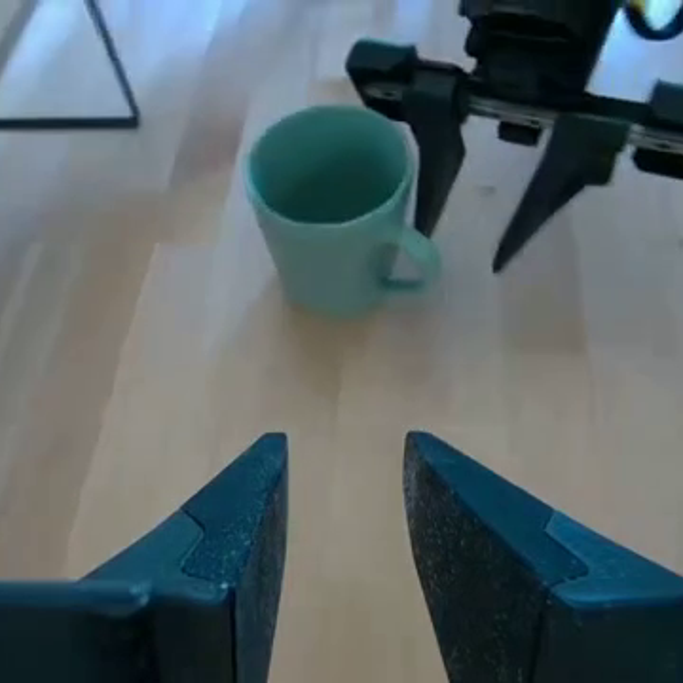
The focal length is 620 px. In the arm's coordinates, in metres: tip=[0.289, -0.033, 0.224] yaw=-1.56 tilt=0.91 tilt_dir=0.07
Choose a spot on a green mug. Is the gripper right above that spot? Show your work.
Green mug: at (332, 243)
Where the gripper would land: (348, 632)
Gap right in the image ≈ 0.002 m
Gap up in the image ≈ 0.170 m
Image right, in the arm's axes = (cos(yaw), sin(yaw)) = (cos(-1.56), sin(-1.56)) = (0.011, -1.000)
Image up, in the arm's axes = (-sin(yaw), cos(yaw)) = (1.000, 0.011)
Move = gap right × image right + gap up × image up = 0.002 × (0.011, -1.000) + 0.170 × (1.000, 0.011) = (0.170, 0.000) m
Target = tip + move = (0.289, -0.033) + (0.170, 0.000) = (0.459, -0.033) m
Distance to move = √(0.170² + 0.000²) = 0.170 m
Lined up (within 0.02 m)? 0.170 ≥ 0.02, so no
